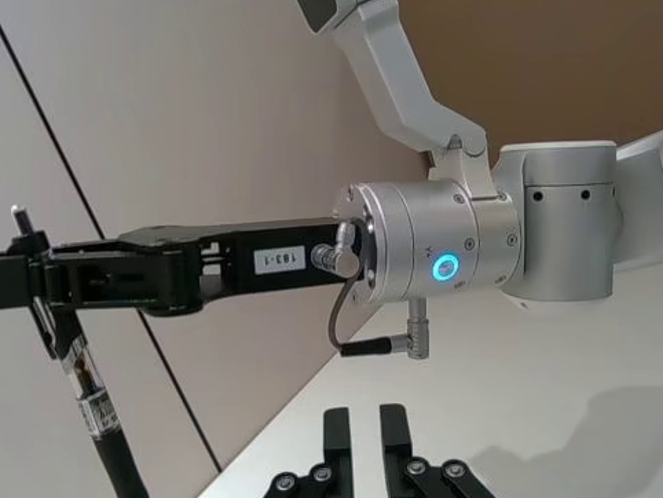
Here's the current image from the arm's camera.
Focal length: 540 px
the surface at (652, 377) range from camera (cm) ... 44.2
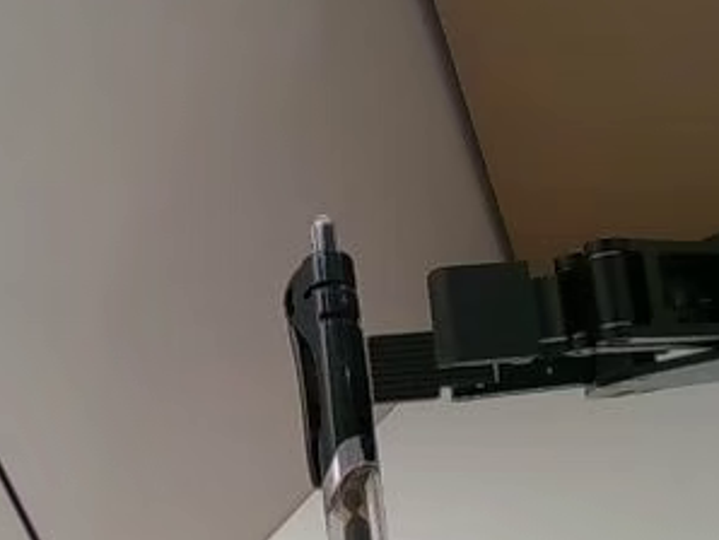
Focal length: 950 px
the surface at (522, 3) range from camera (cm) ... 84.7
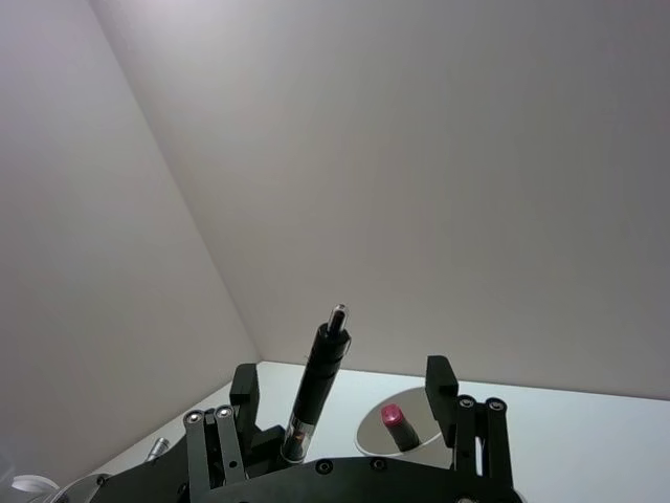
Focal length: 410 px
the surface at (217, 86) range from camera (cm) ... 69.9
